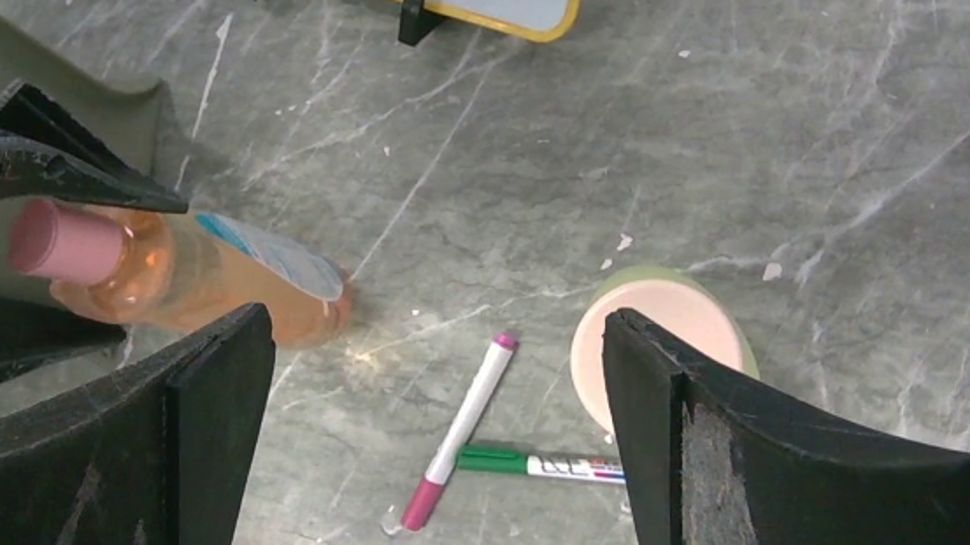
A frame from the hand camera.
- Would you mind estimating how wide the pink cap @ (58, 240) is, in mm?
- 28 mm.
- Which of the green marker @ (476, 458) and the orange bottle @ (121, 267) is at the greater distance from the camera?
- The green marker.
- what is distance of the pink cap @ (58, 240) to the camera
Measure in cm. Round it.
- 26 cm.
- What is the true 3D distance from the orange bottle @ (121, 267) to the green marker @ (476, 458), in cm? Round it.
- 21 cm.
